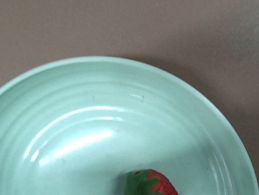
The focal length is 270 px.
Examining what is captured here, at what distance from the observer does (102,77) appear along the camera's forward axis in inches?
6.66

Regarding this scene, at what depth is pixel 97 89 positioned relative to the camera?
0.574 ft

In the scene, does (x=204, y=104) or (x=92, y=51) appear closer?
(x=204, y=104)

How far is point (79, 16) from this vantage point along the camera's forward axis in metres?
0.187

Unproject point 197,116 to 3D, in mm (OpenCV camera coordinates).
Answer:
(42, 12, 160)

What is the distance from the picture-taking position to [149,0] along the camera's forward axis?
0.181 m

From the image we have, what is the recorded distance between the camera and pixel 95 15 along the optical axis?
18.6 centimetres

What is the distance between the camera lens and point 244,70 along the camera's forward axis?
17.3cm

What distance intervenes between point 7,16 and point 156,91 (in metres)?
0.116

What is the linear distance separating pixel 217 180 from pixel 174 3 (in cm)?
12.0

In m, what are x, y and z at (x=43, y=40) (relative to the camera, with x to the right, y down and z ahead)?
(-0.058, -0.038, 0.191)

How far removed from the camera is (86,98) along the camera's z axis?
0.585 ft

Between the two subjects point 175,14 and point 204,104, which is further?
point 175,14

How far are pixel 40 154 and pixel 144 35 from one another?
10.8 centimetres

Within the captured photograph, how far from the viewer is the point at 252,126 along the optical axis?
173 mm

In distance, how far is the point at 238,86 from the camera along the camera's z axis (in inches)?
6.85

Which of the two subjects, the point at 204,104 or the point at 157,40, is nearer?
the point at 204,104

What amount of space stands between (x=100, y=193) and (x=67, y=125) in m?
0.052

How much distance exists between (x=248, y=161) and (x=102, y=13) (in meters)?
0.133

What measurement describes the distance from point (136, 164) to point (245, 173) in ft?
0.229

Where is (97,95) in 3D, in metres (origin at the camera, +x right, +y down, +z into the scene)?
(-0.020, -0.001, 0.176)
